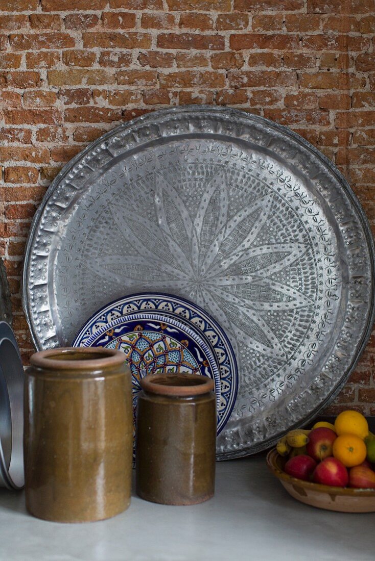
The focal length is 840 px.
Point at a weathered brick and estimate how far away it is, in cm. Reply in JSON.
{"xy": [190, 41], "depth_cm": 214.1}
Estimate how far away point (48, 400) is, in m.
1.707
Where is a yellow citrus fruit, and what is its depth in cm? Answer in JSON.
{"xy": [350, 450], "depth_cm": 179.2}
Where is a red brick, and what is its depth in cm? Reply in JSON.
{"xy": [261, 78], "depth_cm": 214.6}
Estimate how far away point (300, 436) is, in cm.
185.5
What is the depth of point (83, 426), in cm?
170.3
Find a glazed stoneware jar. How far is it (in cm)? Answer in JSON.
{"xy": [77, 434], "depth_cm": 170.2}
